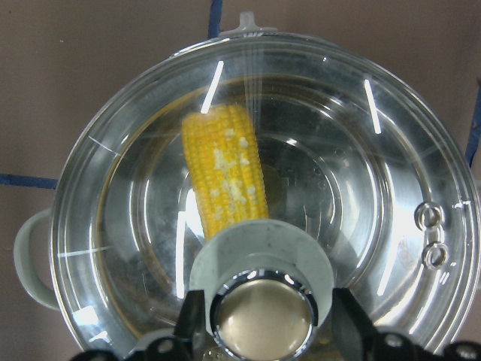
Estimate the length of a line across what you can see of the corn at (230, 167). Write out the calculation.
Physical size ≈ 4.8 cm
Edge pixels: (191, 177), (258, 161)
Size in the image = sqrt((258 - 191)^2 + (177 - 161)^2) = 69 px
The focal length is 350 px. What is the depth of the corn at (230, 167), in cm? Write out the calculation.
Depth = focal length * physical size / size in the image = 350 * 4.8 / 69 = 24.3 cm
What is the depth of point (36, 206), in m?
0.33
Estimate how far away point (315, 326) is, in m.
0.14
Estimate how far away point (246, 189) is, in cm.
23.6
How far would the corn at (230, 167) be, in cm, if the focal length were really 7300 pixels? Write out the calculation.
Depth = focal length * physical size / size in the image = 7300 * 4.8 / 69 = 507.8 cm
